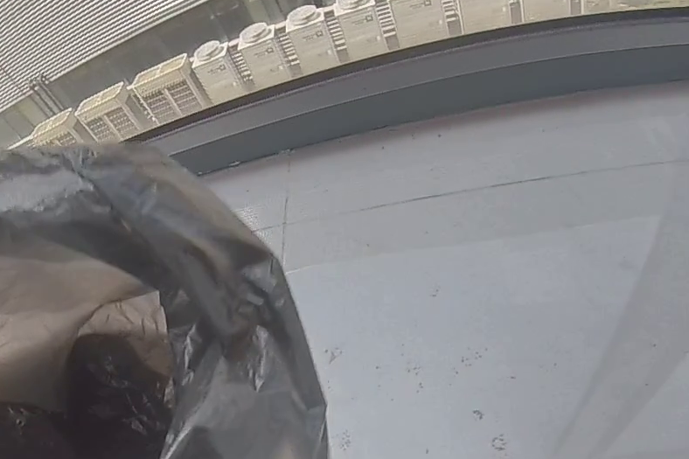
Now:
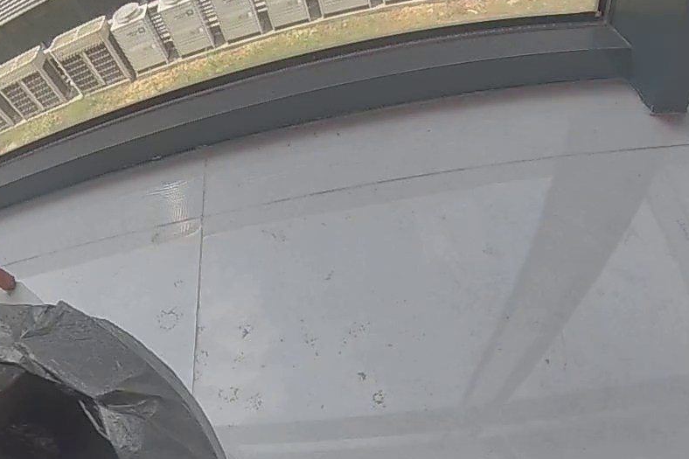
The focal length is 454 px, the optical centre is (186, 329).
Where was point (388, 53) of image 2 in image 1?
[493, 45]
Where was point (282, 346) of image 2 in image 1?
[378, 375]
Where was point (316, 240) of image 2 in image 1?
[420, 251]
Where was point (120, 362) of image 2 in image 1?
moved
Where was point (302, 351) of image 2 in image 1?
[402, 382]
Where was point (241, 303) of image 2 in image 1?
[329, 322]
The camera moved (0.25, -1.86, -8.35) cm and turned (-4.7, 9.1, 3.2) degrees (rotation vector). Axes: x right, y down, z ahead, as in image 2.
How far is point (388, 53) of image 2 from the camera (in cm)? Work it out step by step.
In image 1: (493, 45)
Lens distortion: too large to triangulate
Depth: about 52.6 cm
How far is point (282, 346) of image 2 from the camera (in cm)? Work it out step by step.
In image 1: (378, 375)
Lens distortion: too large to triangulate
Depth: about 48.4 cm
